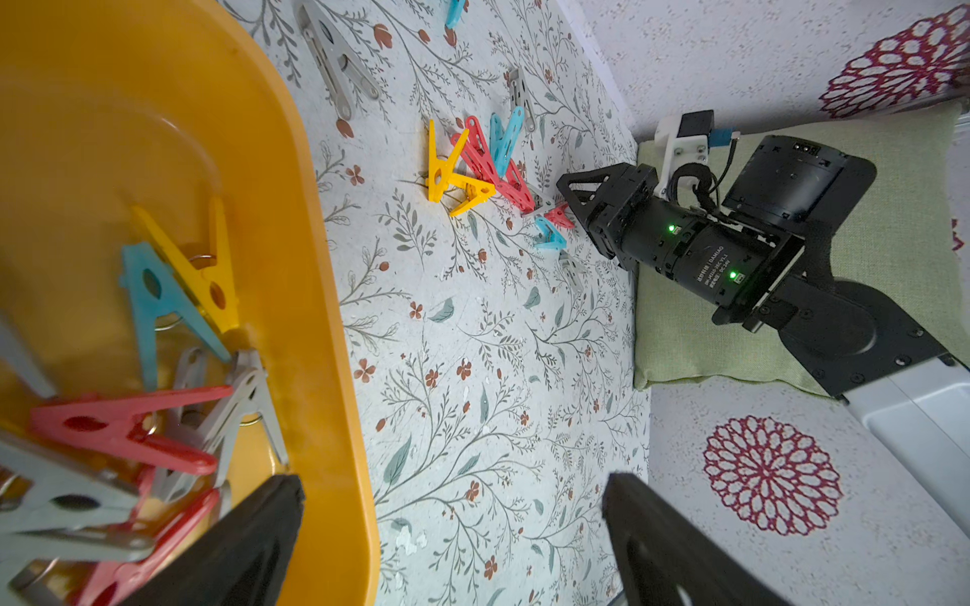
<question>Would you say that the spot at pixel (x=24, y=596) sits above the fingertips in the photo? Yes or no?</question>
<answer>No</answer>
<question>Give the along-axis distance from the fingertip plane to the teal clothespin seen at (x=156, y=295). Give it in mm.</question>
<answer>About 61 millimetres</answer>
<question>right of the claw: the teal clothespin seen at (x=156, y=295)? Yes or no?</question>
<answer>No</answer>
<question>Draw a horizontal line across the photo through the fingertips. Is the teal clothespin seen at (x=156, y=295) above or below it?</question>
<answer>Above</answer>
